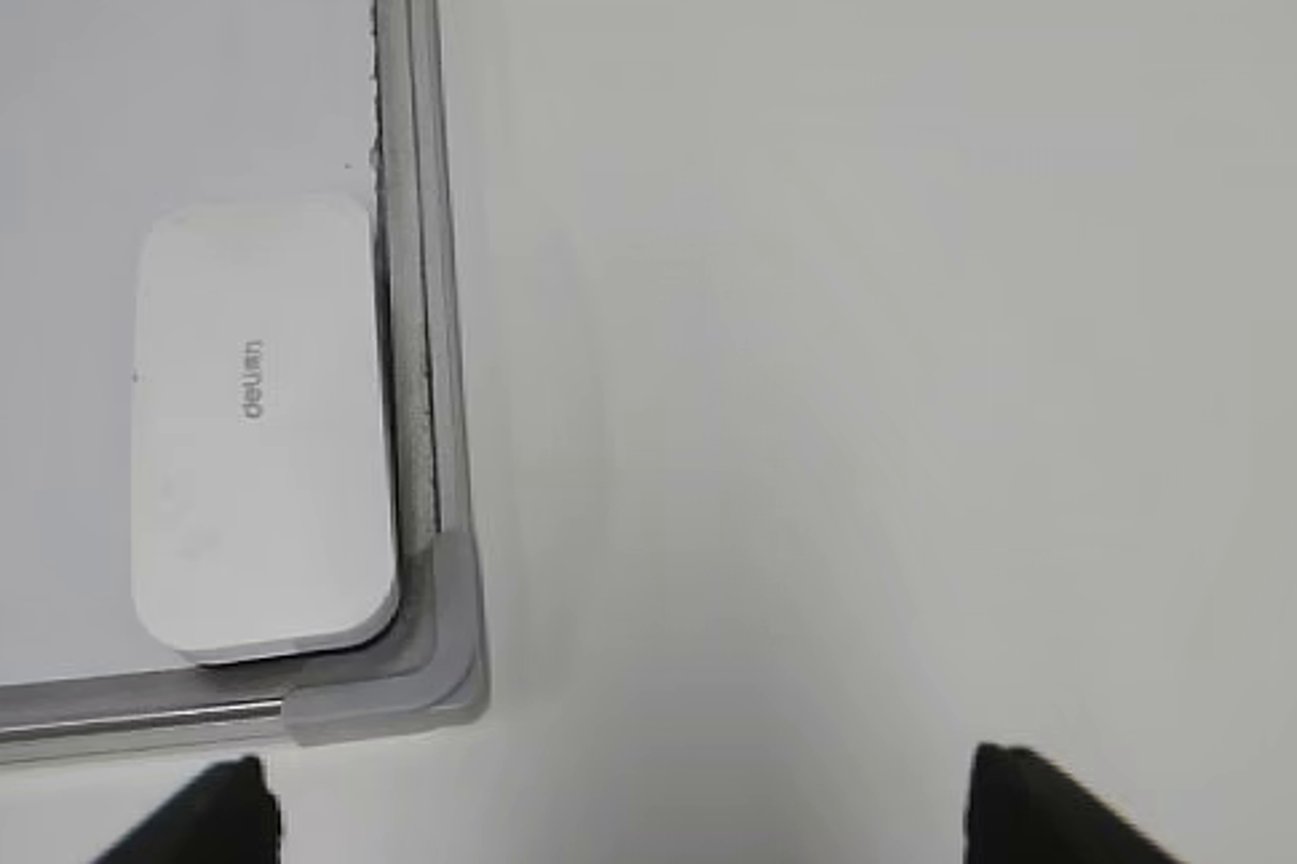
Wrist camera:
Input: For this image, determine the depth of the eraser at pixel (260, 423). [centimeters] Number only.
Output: 32.3
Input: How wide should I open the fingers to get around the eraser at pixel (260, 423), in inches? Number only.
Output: 2.4
